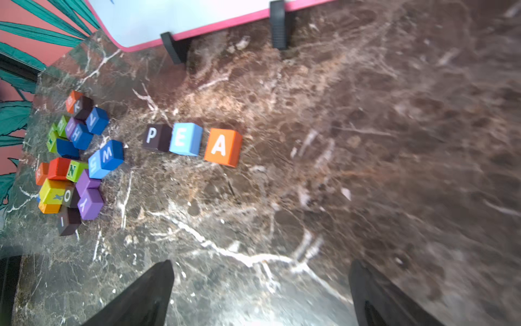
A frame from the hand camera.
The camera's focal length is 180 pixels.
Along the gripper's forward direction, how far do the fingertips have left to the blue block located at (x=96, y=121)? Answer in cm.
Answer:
22.2
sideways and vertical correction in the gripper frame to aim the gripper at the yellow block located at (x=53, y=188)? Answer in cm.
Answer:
32.7 left; 6.9 down
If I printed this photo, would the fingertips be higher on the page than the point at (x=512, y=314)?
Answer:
yes
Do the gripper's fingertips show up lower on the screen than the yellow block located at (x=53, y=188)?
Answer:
yes
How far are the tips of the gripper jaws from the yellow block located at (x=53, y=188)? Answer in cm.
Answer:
38.0
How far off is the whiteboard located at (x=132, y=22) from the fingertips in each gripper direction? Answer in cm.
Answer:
15.4 left; 13.6 up; 20.7 forward
